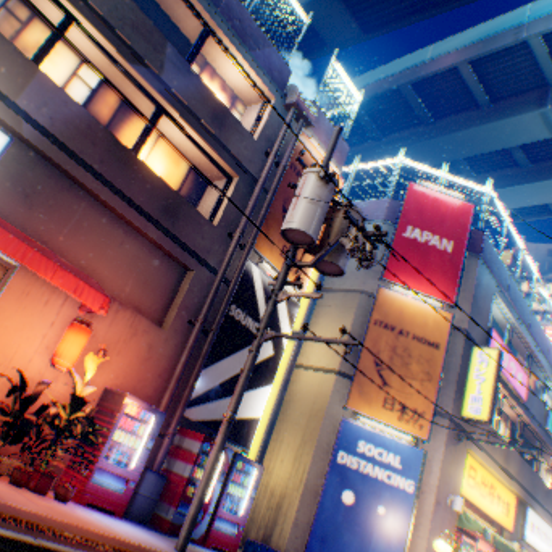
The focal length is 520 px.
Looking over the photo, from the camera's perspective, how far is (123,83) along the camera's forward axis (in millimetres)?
11826

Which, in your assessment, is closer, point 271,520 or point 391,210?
point 271,520

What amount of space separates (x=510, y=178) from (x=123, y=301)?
28.5m

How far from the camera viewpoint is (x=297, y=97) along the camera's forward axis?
49.6 feet

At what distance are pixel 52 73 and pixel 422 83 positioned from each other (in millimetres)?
23826

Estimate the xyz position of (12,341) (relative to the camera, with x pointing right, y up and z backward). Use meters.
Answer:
(-4.91, -1.17, -9.40)

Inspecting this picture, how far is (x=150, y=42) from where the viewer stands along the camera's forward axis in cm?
1161

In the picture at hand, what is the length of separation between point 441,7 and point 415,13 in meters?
1.43

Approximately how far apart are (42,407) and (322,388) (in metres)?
10.3

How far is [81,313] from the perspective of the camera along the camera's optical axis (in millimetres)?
10441

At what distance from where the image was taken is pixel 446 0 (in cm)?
2592

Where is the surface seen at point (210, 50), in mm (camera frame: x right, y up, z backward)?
(-1892, 6454, -14065)

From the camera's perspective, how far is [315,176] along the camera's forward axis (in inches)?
439

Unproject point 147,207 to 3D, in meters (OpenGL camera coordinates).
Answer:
(-2.99, 1.62, -11.63)

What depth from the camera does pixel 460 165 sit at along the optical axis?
33810mm

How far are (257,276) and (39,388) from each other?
262 inches

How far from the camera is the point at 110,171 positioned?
10868mm

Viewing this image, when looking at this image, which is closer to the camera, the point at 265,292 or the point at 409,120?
the point at 265,292

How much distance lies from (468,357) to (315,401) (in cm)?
569

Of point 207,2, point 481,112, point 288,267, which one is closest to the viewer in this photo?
point 288,267

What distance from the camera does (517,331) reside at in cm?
2297

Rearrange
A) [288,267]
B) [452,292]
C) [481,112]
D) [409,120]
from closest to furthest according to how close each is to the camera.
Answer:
[288,267] → [452,292] → [481,112] → [409,120]

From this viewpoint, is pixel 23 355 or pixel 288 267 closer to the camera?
pixel 23 355
